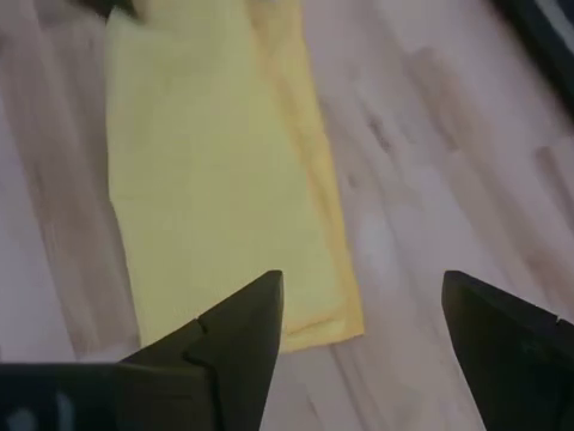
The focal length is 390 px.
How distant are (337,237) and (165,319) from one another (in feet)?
0.41

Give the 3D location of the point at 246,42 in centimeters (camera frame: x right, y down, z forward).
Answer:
(-2.9, -12.9, 29.4)

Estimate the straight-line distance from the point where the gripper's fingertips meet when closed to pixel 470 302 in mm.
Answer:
31

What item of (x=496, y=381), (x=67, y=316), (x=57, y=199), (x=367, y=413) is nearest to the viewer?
(x=496, y=381)

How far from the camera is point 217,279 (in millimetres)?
265

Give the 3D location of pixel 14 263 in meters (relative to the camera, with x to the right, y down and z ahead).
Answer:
(-0.188, 0.034, 0.289)

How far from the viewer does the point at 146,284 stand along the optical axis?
0.27m

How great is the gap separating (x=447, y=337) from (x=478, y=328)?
0.19 m

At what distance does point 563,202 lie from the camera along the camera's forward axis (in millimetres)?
268

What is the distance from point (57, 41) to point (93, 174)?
124 millimetres

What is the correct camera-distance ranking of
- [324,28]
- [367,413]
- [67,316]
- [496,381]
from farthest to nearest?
[324,28], [67,316], [367,413], [496,381]

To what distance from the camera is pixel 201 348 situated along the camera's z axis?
64 mm

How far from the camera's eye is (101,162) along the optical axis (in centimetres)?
30.5

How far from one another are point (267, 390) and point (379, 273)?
0.625ft

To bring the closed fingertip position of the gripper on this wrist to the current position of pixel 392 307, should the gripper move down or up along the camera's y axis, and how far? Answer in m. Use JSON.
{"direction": "down", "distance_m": 0.044}

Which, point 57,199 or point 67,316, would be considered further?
point 57,199

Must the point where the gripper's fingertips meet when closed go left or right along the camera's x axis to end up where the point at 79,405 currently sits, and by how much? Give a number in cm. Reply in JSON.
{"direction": "left", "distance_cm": 4.1}

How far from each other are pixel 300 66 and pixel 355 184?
0.10 meters

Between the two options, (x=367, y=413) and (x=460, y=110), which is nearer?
(x=367, y=413)

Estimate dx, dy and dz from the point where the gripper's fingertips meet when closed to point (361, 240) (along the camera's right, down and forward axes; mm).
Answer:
(32, -2, 167)

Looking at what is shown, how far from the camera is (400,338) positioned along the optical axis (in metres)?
0.26

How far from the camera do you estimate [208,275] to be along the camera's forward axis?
0.27 m

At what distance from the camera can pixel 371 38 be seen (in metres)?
0.32

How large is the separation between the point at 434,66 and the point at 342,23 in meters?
0.09

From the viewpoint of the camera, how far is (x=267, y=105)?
11.27 inches

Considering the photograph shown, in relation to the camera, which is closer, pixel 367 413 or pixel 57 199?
pixel 367 413

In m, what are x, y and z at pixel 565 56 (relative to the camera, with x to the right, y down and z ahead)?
(0.216, -0.124, 0.280)
